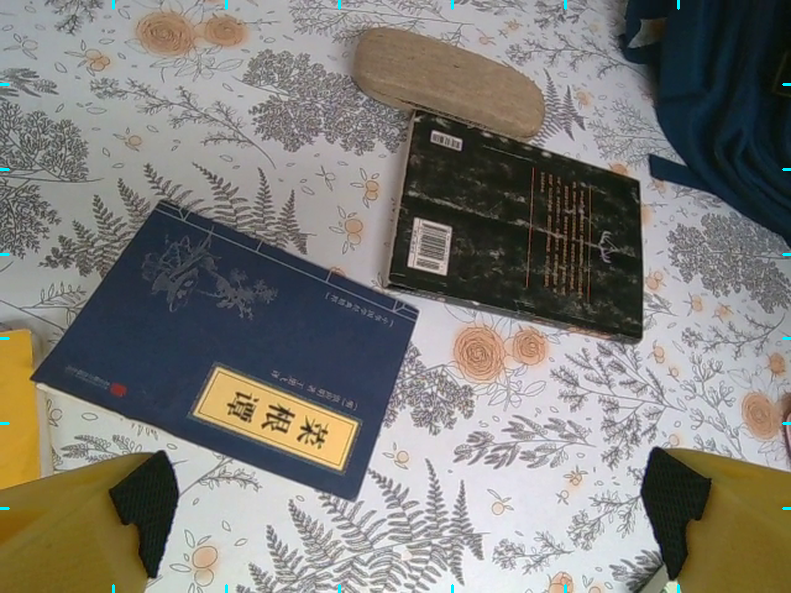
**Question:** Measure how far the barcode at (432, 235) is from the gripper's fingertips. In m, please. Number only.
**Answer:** 0.263

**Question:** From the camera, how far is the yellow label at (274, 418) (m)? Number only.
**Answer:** 0.281

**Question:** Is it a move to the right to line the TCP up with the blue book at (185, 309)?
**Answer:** no

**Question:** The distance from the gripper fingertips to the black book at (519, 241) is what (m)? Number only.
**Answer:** 0.295

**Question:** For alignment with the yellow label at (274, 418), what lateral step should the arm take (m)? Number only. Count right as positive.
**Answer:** -0.075

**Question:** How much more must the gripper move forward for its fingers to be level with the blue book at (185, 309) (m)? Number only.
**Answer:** 0.183

